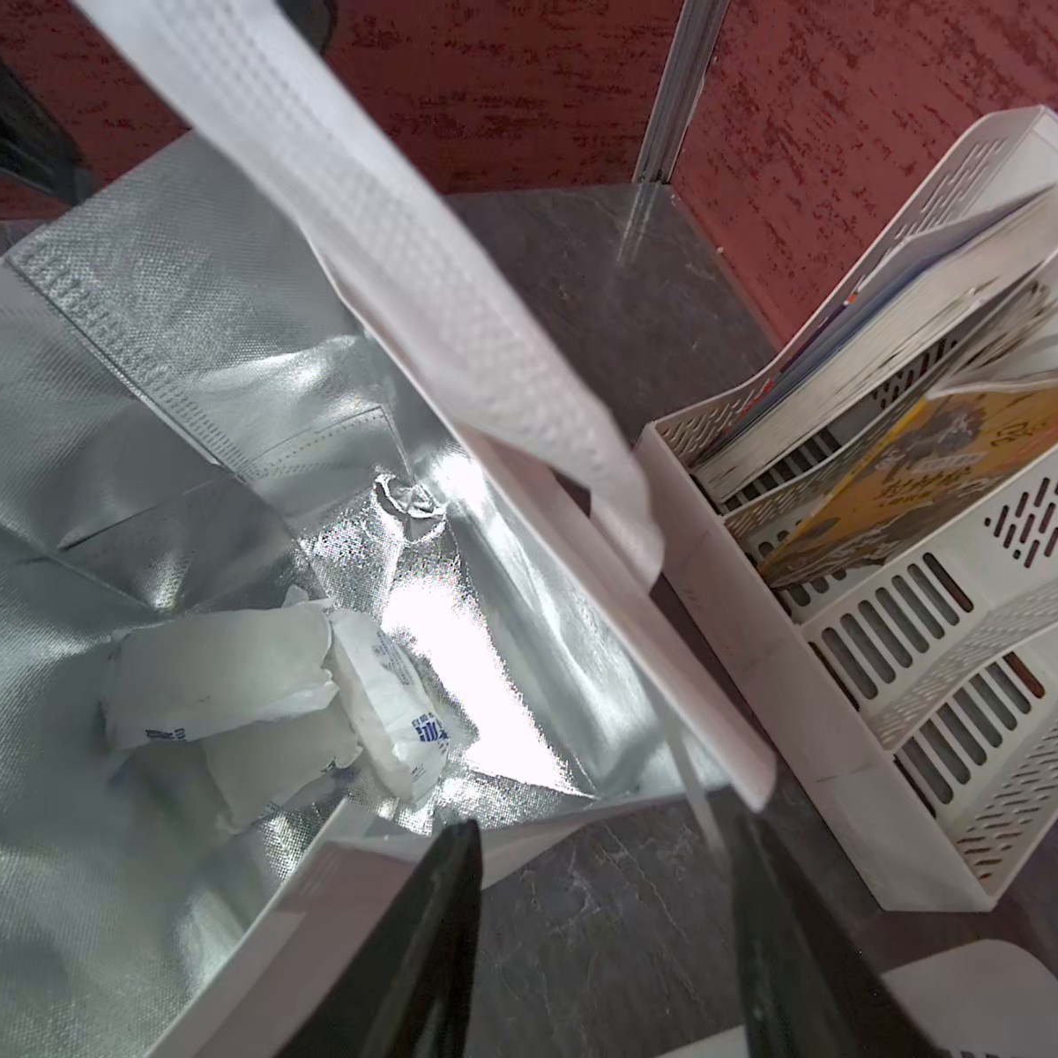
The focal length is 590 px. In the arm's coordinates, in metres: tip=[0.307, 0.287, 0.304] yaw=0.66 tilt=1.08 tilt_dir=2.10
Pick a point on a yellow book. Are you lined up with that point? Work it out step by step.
Yellow book: at (981, 428)
Where the gripper would land if lowered vertically: (473, 924)
Gap right in the image ≈ 0.230 m
Gap up in the image ≈ 0.209 m
Image right, in the arm's axes = (cos(yaw), sin(yaw)) = (cos(0.66), sin(0.66)) = (0.790, 0.613)
Image up, in the arm's axes = (-sin(yaw), cos(yaw)) = (-0.613, 0.790)
Move = gap right * image right + gap up * image up = 0.230 * (0.790, 0.613) + 0.209 * (-0.613, 0.790) = (0.054, 0.306) m
Goal = tip + move = (0.307, 0.287) + (0.054, 0.306) = (0.361, 0.593) m
Distance to move = sqrt(0.054^2 + 0.306^2) = 0.311 m
Lined up (within 0.02 m)? 0.311 >= 0.02, so no
